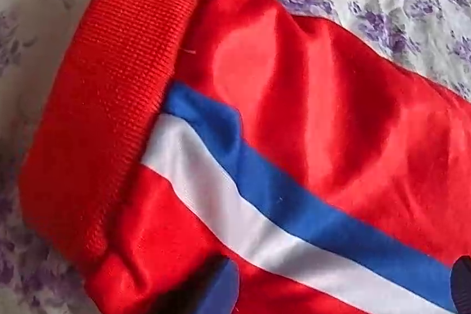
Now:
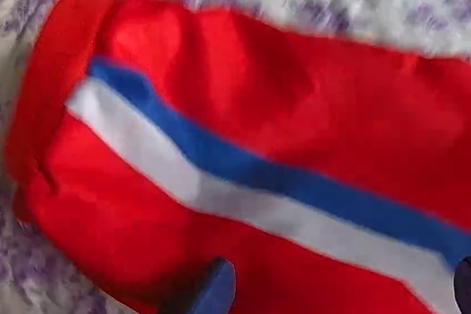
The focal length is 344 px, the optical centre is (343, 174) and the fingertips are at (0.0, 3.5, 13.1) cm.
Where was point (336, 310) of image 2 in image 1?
out of view
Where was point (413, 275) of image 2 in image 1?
out of view
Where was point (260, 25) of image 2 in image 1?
[356, 39]
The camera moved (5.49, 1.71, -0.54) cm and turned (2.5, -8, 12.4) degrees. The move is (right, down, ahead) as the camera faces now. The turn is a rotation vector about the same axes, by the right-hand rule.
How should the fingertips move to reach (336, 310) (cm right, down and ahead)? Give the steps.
In image 1: out of view, so can't triangulate
Depth ≈ 13.1 cm
Right of the camera ≈ -0.3 cm
Down from the camera ≈ 5.4 cm
Offset = (right, down, depth) - fingertips = (-0.3, 5.4, 13.1) - (0.0, 3.5, 13.1) = (-0.3, 1.9, 0.0) cm
Between the fingers? no
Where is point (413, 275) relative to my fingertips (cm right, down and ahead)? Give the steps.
In image 1: out of view, so can't triangulate
Depth ≈ 15.5 cm
Right of the camera ≈ 3.3 cm
Down from the camera ≈ 4.7 cm
Offset = (right, down, depth) - fingertips = (3.3, 4.7, 15.5) - (0.0, 3.5, 13.1) = (3.3, 1.2, 2.4) cm
Between the fingers? no
